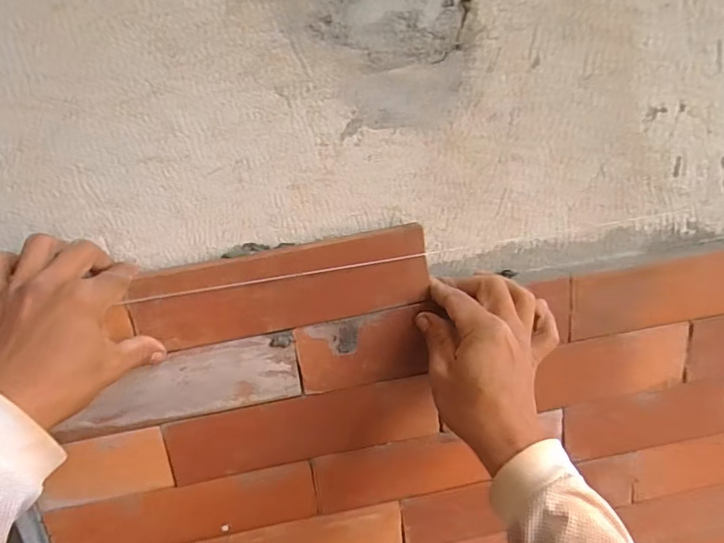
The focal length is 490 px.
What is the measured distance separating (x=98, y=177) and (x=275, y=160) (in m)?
0.132

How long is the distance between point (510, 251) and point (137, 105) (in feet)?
1.068

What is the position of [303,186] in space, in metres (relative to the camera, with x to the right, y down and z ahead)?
(-0.047, -0.067, 0.384)

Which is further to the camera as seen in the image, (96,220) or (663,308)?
(663,308)

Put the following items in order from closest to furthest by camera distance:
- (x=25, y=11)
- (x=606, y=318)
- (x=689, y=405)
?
(x=25, y=11) → (x=606, y=318) → (x=689, y=405)

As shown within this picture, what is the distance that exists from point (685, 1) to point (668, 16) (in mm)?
16

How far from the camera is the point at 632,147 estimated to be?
0.437m

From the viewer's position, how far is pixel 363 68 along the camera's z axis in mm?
368

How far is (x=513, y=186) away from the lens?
42.4 centimetres

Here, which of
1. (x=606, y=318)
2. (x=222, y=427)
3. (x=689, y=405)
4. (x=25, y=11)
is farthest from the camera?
(x=689, y=405)

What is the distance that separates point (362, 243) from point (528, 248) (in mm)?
158

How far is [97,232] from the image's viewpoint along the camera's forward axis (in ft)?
1.165

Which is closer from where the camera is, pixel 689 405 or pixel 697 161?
pixel 697 161

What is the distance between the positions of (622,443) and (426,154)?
33.8cm

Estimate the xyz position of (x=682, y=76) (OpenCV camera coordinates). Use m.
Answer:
(0.260, -0.160, 0.428)

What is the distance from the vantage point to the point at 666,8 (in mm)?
407

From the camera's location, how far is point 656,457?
51.1cm

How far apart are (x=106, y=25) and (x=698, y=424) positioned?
62.2cm

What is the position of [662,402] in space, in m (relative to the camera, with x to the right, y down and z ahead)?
(0.281, 0.123, 0.491)

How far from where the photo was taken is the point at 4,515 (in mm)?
239

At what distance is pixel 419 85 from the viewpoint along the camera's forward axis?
38.0 centimetres

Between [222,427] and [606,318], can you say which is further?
[606,318]

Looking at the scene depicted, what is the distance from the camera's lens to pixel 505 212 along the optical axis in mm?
430
